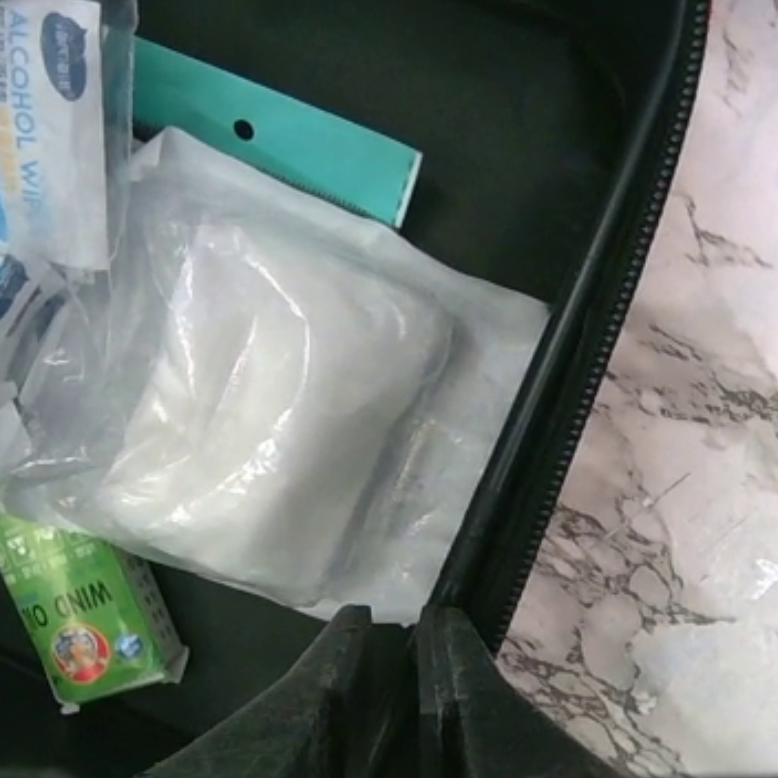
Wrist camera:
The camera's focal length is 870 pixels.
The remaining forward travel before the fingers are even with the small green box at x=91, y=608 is 4.0 cm.
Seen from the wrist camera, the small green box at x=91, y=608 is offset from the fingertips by 7.9 cm to the left.
